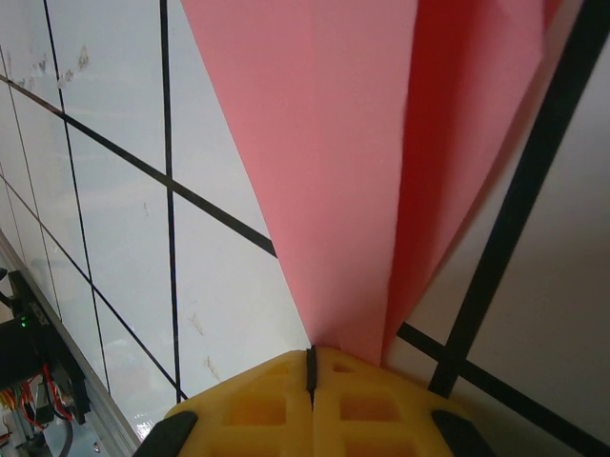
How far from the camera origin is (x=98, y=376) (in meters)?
0.287

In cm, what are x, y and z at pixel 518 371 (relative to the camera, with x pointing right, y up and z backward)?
(3.5, -2.3, -6.1)

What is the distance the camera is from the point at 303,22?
6.9 centimetres

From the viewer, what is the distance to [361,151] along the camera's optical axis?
0.068m

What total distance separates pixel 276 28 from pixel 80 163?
151 millimetres

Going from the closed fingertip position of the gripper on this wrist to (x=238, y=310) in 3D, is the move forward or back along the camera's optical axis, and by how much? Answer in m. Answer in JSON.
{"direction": "forward", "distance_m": 0.023}

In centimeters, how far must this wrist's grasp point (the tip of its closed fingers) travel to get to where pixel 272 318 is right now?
1.9

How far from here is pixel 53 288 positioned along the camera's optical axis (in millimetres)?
316

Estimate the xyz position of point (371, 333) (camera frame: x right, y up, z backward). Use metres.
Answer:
(0.014, -0.021, -0.079)

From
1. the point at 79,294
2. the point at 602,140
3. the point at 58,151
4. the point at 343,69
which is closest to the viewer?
the point at 602,140

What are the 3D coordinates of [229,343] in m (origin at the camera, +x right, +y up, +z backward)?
(-0.025, -0.037, -0.125)

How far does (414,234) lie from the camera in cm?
6.6

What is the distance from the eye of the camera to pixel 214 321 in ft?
0.420

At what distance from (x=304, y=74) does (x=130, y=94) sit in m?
0.083

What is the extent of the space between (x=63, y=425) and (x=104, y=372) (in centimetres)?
17.3

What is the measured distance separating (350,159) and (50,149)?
8.39 inches

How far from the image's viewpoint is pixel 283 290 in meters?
0.098

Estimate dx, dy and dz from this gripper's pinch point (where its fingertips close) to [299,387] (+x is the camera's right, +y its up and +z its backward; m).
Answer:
(-0.003, 0.005, 0.022)

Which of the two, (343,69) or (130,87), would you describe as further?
(130,87)

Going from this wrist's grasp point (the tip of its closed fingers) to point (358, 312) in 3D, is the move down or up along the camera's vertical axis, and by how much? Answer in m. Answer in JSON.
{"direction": "up", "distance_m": 0.018}

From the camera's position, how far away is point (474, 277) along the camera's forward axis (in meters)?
0.062

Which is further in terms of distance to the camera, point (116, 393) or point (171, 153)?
point (116, 393)

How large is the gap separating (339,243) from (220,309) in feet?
0.203

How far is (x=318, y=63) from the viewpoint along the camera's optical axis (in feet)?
0.228

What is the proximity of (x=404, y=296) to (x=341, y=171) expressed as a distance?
0.027 metres

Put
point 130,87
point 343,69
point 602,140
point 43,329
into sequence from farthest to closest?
point 43,329 > point 130,87 > point 343,69 > point 602,140

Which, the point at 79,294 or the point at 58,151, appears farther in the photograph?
the point at 79,294
